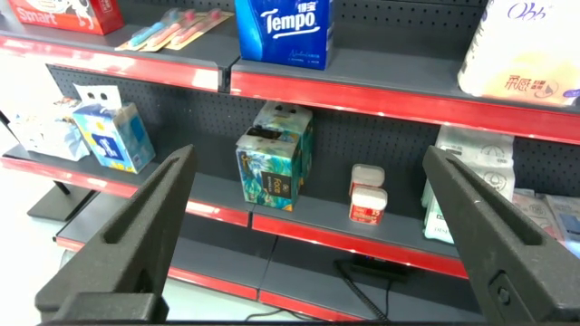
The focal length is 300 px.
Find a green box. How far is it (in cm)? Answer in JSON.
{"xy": [268, 162], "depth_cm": 66.2}
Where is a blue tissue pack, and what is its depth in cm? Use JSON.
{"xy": [285, 26], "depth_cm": 47.3}
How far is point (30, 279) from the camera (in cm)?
107.3
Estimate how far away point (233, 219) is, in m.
0.761
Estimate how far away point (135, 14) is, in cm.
69.5
